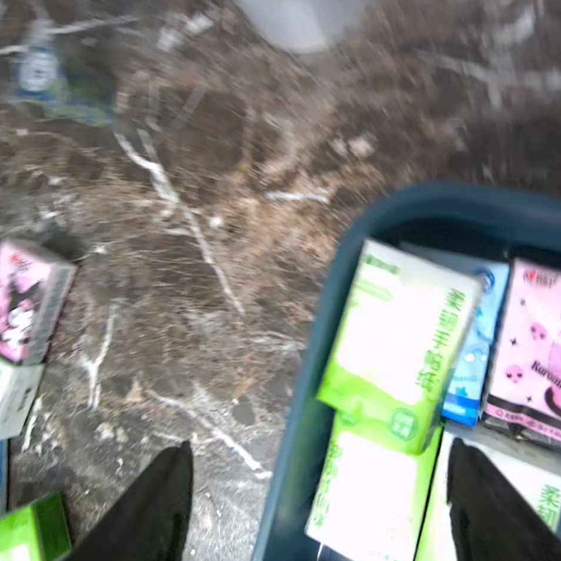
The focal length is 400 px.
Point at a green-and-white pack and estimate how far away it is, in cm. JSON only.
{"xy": [412, 302], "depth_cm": 17.0}
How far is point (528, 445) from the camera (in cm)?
18.9
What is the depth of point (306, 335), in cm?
24.6
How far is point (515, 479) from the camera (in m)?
0.175
